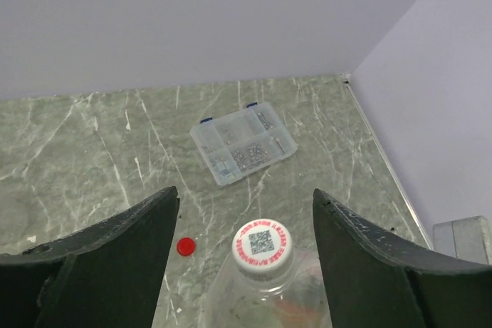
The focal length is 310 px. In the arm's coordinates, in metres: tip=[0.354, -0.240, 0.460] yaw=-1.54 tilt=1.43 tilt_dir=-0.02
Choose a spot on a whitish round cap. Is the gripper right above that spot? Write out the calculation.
Whitish round cap: at (261, 246)
Going straight down, the gripper lands at: (159, 294)
Error right in the image ≈ 0.011 m
Error up in the image ≈ -0.022 m, after correcting for the viewing angle (in raw pixels, the point is above the landing spot)
Image right, in the arm's axes = (cos(yaw), sin(yaw)) = (cos(-1.54), sin(-1.54)) = (0.031, -1.000)
Image up, in the arm's axes = (-sin(yaw), cos(yaw)) = (1.000, 0.031)
Move = error right · image right + error up · image up = 0.011 · (0.031, -1.000) + (-0.022) · (1.000, 0.031) = (-0.022, -0.012) m
New position = tip + move = (0.354, -0.240) + (-0.022, -0.012) = (0.332, -0.252) m
Length of the move = √((-0.022)² + (-0.012)²) = 0.025 m
Lined up (within 0.02 m)? 0.025 ≥ 0.02, so no
